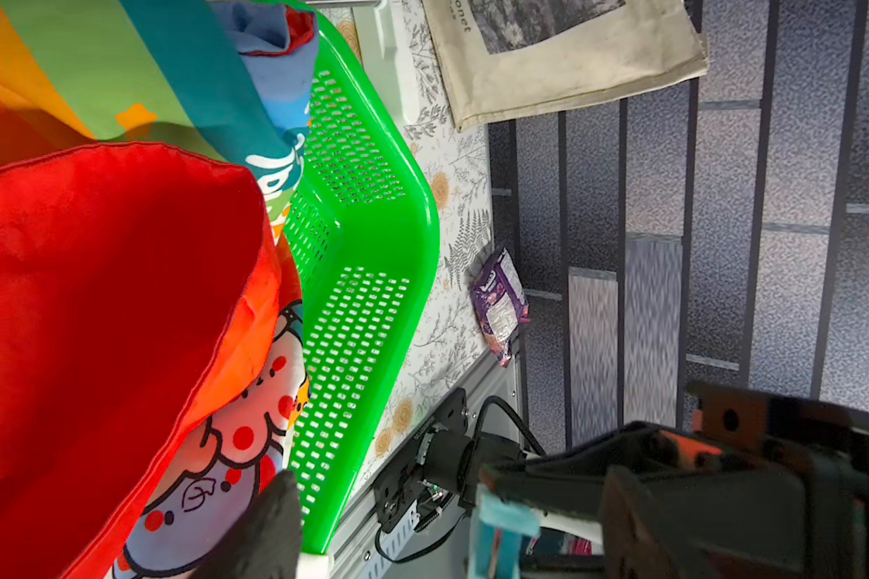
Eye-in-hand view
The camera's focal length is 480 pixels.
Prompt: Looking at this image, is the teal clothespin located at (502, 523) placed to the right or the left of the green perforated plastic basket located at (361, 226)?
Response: Right

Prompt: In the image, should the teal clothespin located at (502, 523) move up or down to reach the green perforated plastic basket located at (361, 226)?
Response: Up

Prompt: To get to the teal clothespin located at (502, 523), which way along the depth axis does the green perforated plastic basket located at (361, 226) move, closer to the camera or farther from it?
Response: Closer

